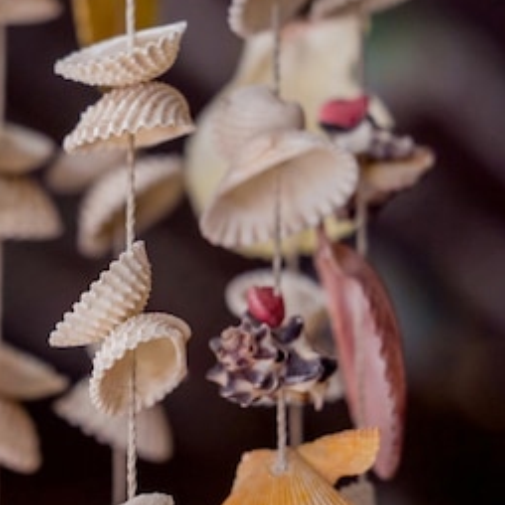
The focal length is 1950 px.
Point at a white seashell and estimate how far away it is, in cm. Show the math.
Pixel: (279, 191)
Edges: (201, 231), (352, 156)
Span in the image = sqrt((352 - 201)^2 + (231 - 156)^2) = 169 px
Physical span: about 3.2 cm
Depth = focal length * physical span / span in the image = 1950 * 3.2 / 169 = 36.9 cm
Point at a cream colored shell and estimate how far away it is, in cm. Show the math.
Pixel: (140, 362)
Edges: (98, 406), (183, 321)
Span in the image = sqrt((183 - 98)^2 + (406 - 321)^2) = 120 px
Physical span: about 2.1 cm
Depth = focal length * physical span / span in the image = 1950 * 2.1 / 120 = 34.1 cm
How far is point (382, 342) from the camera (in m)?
0.36
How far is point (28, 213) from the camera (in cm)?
42.6
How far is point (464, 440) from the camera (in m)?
0.49
